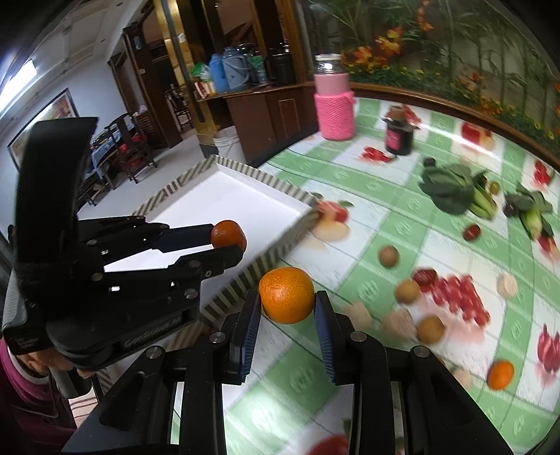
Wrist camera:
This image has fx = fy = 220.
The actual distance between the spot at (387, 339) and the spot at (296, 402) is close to 9.5 centimetres.
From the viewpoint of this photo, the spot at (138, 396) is 4.5 centimetres away.
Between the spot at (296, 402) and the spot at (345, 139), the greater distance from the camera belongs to the spot at (345, 139).
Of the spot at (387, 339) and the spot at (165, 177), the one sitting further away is the spot at (165, 177).
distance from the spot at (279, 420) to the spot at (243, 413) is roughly 3.2 centimetres
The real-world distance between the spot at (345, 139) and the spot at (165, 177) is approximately 251.2 centimetres.
